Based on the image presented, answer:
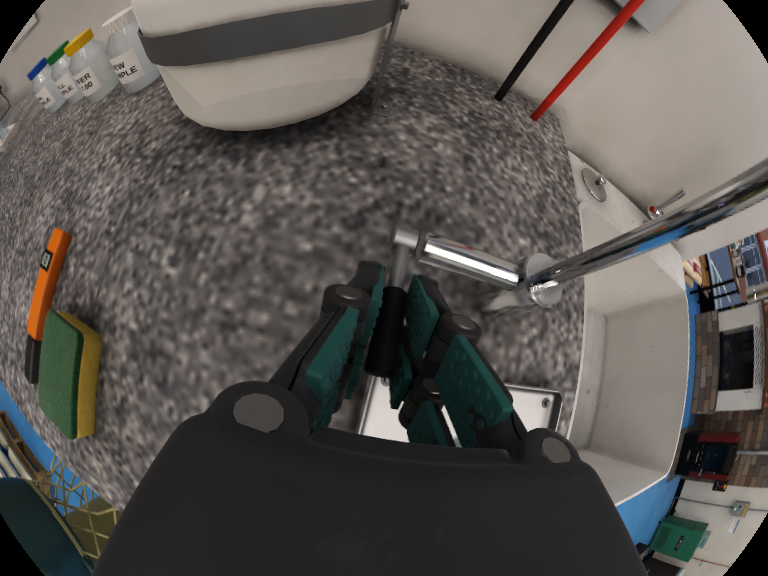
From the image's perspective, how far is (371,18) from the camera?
0.108 meters

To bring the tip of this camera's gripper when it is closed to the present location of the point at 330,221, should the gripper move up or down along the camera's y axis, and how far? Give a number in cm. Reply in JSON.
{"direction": "up", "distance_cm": 6.8}

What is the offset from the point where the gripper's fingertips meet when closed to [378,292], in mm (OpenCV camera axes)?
(-3, -17, -30)

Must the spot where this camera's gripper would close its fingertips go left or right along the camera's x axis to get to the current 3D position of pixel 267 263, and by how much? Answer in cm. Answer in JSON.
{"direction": "left", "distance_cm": 8.2}

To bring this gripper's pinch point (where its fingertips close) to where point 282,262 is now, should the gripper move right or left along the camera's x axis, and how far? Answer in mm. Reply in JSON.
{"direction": "left", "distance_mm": 71}

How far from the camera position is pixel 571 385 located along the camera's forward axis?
20.1cm

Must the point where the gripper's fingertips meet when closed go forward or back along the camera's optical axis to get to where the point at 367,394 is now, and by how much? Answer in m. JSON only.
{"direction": "forward", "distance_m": 0.027}

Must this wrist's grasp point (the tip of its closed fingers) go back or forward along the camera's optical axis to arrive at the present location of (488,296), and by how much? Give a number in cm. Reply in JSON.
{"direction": "forward", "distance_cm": 5.4}

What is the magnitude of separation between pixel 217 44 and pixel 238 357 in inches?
7.60

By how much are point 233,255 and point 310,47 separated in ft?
0.488

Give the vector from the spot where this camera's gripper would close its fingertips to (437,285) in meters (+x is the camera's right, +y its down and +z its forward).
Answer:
(0.025, -0.020, 0.000)

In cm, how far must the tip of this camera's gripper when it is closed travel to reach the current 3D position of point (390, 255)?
7.8

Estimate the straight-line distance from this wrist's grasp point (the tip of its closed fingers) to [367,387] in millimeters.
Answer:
53

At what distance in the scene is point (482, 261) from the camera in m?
0.145

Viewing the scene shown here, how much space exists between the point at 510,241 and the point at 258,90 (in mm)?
231

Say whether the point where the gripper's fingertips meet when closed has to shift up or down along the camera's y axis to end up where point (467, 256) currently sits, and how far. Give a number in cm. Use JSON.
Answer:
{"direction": "up", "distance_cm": 3.7}

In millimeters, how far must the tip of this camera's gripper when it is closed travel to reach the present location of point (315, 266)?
79

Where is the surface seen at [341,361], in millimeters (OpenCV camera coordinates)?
(-12, 20, 70)

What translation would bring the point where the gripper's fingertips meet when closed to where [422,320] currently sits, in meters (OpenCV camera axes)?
(0.013, -0.007, -0.029)

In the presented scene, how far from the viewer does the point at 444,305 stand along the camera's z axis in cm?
10.4
